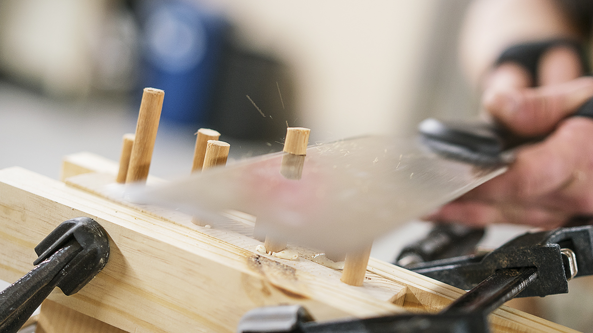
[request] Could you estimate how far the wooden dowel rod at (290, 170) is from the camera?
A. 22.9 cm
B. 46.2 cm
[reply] B.
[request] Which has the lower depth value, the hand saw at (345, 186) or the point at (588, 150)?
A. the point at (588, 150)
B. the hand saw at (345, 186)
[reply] B.
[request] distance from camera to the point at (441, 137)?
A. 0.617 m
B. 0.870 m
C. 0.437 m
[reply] A.
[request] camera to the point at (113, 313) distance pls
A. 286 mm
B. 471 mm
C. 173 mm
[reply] B.
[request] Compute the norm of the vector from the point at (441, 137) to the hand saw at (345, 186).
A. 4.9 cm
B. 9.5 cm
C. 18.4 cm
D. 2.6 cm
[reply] C.
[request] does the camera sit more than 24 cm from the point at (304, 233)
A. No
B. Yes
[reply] B.
